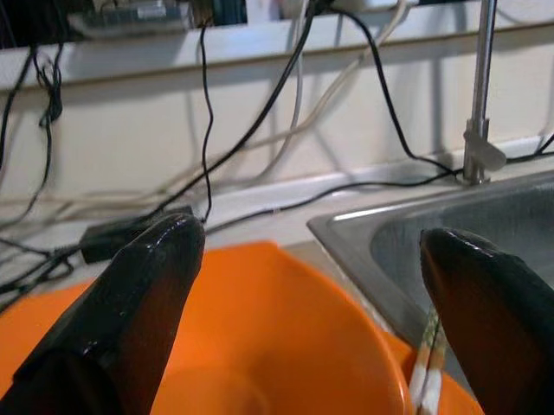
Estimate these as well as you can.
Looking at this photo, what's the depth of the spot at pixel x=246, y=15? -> roughly 46.3 centimetres
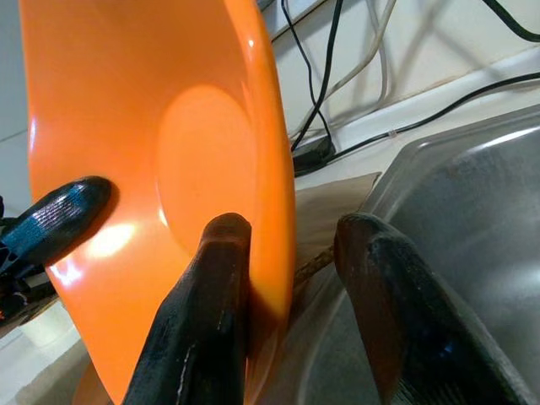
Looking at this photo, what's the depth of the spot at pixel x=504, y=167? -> roughly 31.1 centimetres
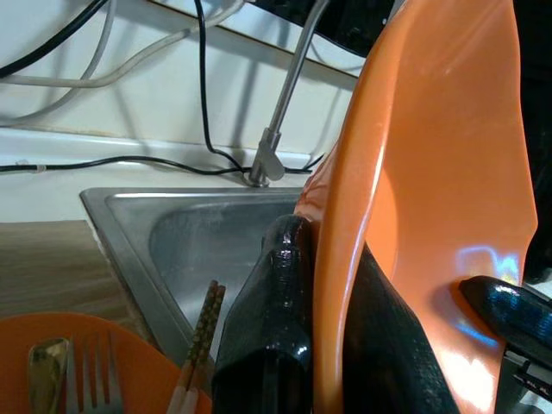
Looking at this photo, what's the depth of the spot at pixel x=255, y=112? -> roughly 56.0 centimetres
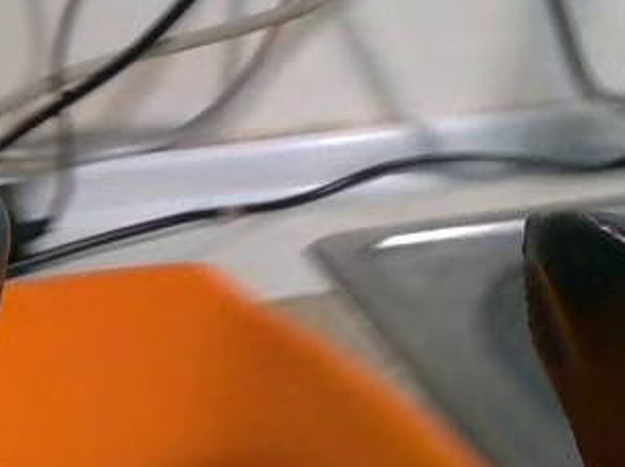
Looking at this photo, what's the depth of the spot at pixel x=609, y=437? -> roughly 9.0 centimetres
